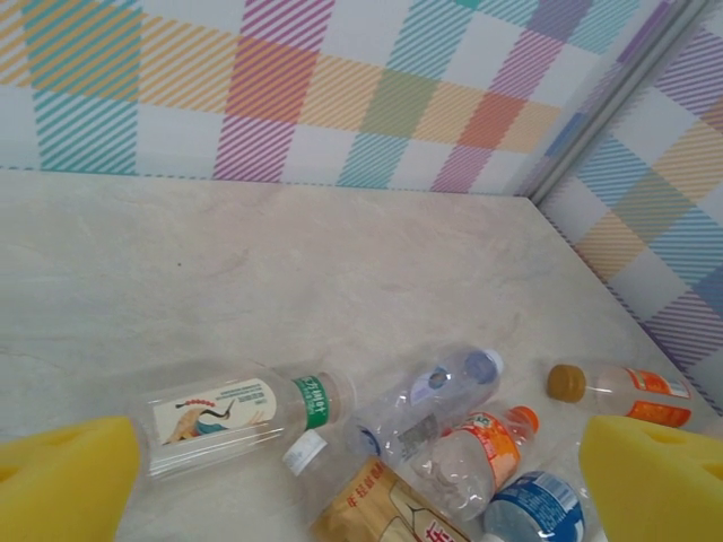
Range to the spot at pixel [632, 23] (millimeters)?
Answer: 624 millimeters
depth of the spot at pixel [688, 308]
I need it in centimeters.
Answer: 65.8 centimeters
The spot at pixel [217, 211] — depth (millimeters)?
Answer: 495 millimeters
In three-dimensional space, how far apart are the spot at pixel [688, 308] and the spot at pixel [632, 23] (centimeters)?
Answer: 42.4 centimeters
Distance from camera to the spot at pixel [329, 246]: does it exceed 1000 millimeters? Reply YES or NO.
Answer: NO
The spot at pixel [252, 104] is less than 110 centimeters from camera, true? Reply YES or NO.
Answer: YES
